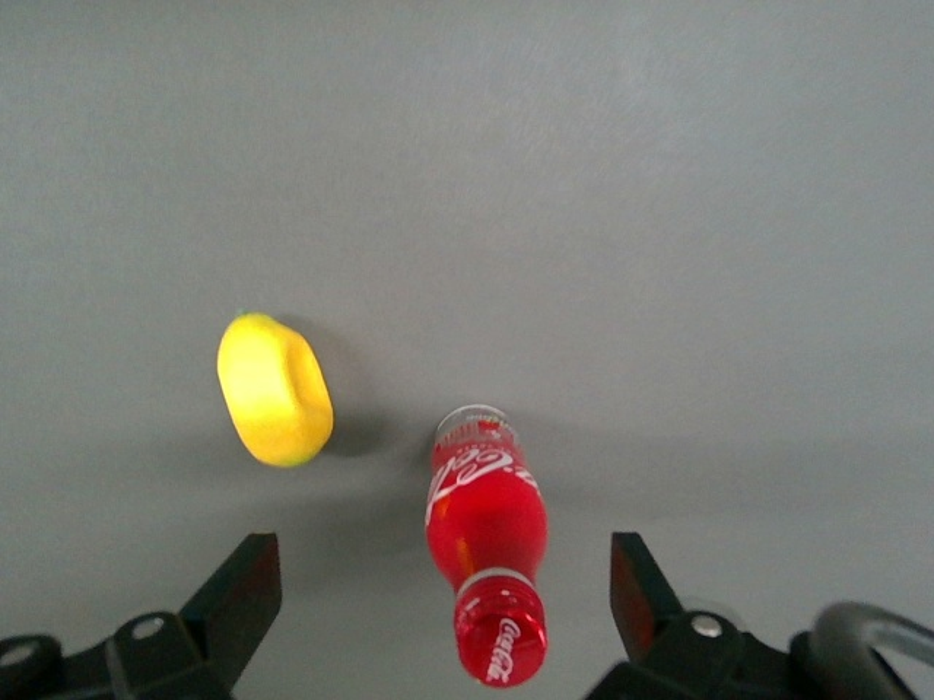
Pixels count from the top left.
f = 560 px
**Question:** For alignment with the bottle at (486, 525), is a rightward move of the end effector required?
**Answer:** yes

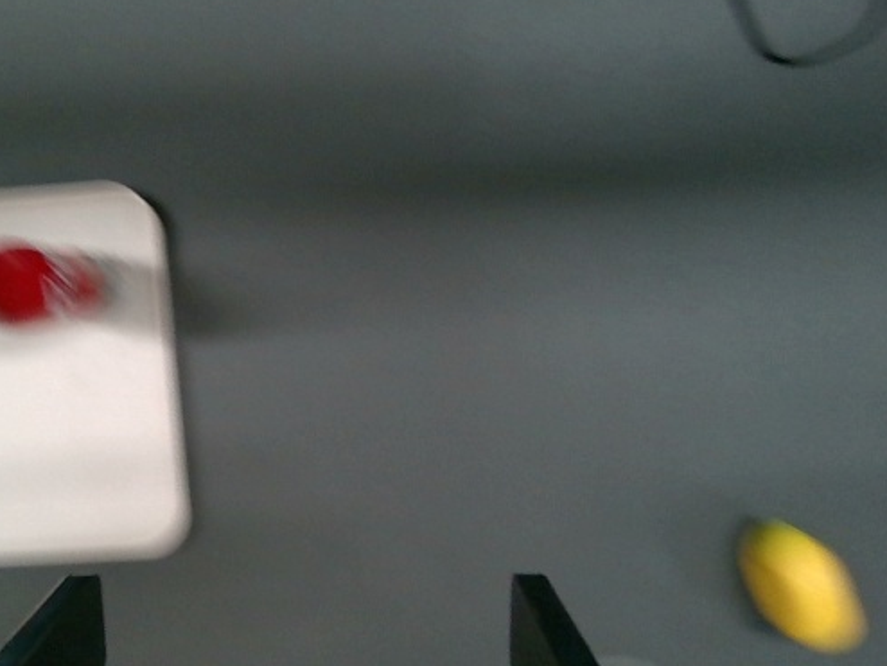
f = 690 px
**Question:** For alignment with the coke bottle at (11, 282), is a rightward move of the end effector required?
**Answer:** no

